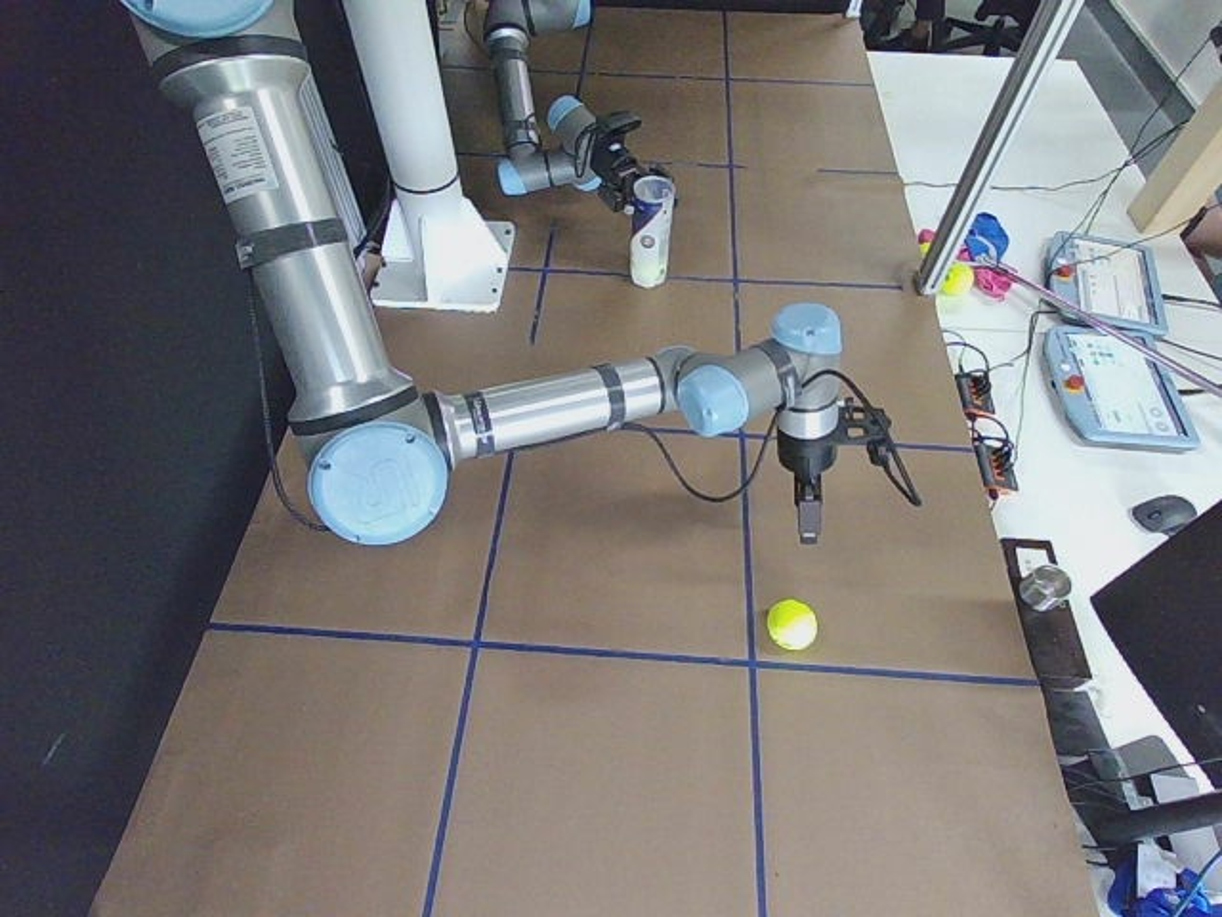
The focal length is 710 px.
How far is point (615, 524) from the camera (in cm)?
113.6
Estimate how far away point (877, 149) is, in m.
1.741
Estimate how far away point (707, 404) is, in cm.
75.9
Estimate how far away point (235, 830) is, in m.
0.889
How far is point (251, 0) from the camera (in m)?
0.511
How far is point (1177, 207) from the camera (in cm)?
165.1
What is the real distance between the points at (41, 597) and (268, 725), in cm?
31.5
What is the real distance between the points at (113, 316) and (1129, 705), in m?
1.533
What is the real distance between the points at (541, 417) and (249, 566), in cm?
59.4
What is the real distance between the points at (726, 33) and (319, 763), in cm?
212.2
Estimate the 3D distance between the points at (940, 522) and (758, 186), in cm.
91.3
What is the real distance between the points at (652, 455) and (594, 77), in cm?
126.4
